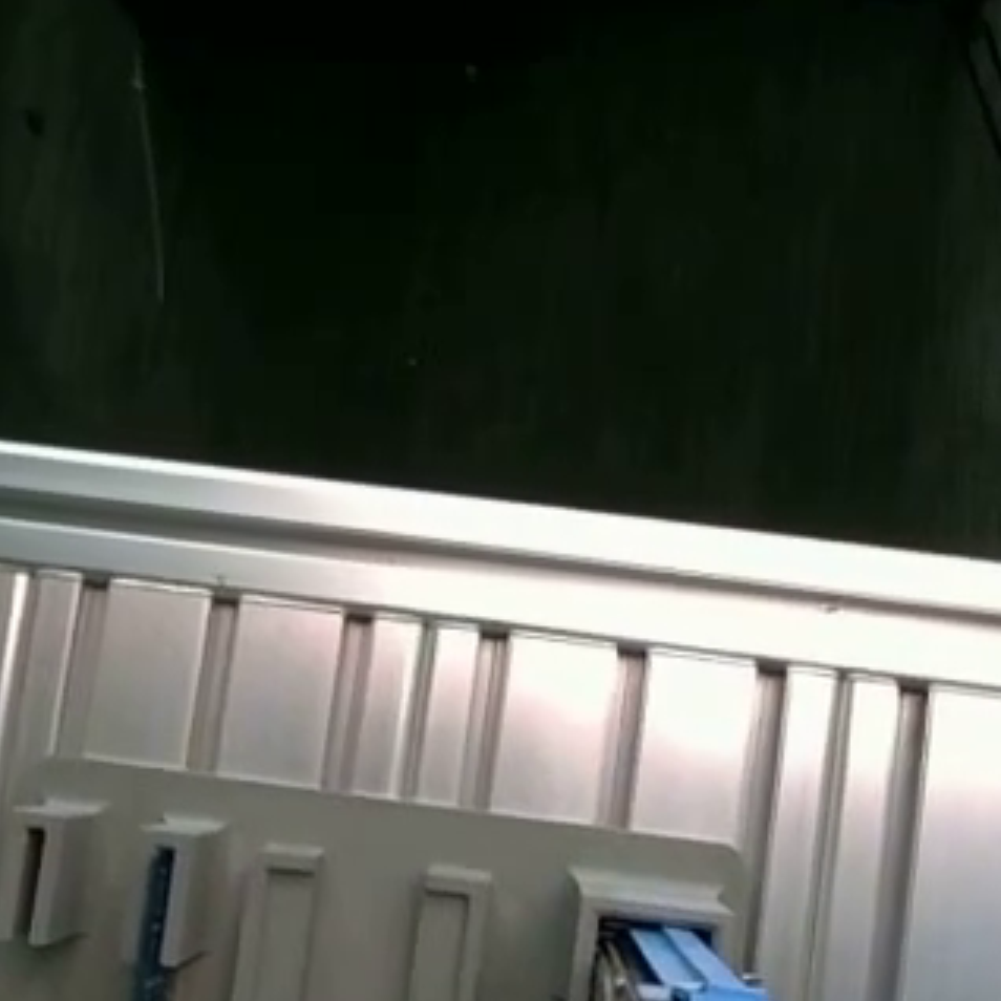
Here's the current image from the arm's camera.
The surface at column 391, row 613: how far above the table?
It's 0.0 in up.

